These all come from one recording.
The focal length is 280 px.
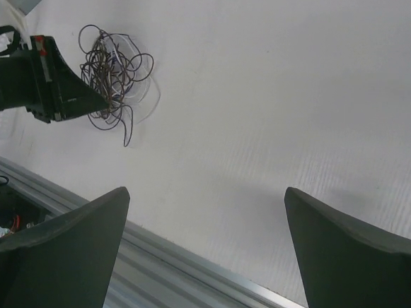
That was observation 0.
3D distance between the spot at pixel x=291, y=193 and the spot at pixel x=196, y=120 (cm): 24.5
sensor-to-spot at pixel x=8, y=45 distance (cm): 31.5
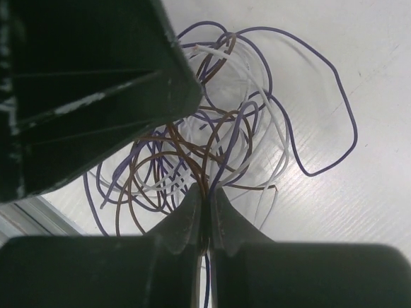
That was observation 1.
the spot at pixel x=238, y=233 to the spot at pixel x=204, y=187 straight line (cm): 6.0
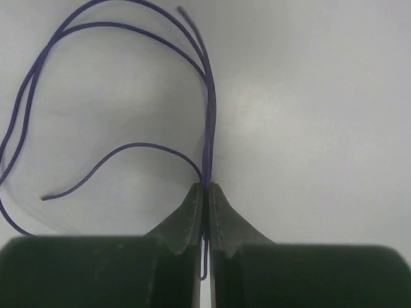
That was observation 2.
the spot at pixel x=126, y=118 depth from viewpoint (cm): 15.1
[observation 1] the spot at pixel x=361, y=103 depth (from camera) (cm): 19.6
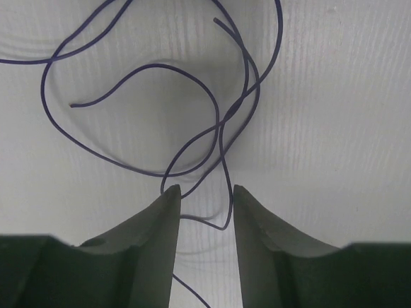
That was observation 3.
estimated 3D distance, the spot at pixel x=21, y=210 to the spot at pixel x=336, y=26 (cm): 23.4
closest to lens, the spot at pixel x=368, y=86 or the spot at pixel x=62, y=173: spot at pixel x=368, y=86
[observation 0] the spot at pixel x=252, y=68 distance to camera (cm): 34.3
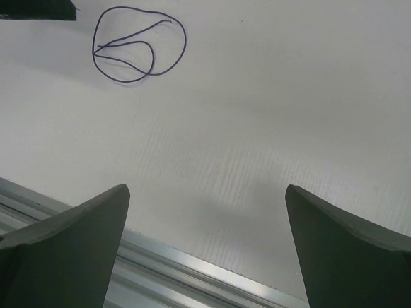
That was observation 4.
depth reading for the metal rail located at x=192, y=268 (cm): 29.2
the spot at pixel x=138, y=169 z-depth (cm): 31.4
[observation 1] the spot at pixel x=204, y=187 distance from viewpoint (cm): 14.1
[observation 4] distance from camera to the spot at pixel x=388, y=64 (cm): 28.8
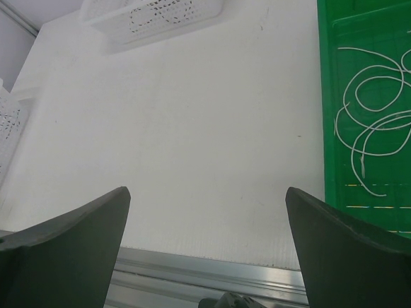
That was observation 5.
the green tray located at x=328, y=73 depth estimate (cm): 36.5
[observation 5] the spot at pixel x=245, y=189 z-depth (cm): 40.8
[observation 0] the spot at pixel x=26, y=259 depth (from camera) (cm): 6.7
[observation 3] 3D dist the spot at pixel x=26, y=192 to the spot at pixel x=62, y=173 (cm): 3.4
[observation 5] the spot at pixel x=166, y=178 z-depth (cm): 47.6
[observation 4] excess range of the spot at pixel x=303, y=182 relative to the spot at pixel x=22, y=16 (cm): 6.4
